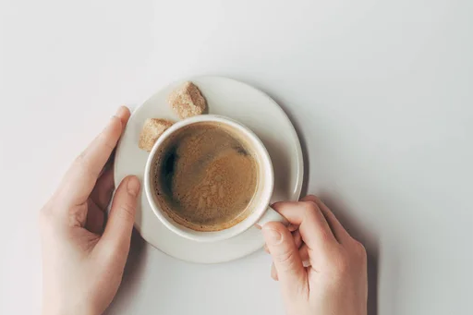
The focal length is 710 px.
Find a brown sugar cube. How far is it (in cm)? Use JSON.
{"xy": [187, 101], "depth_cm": 53.0}
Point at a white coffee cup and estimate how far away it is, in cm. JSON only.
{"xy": [260, 194], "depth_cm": 54.7}
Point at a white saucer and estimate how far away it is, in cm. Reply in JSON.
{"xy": [239, 111], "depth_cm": 54.0}
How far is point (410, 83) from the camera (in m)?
0.564
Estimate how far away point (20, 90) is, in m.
0.579
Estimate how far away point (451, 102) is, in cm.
56.4
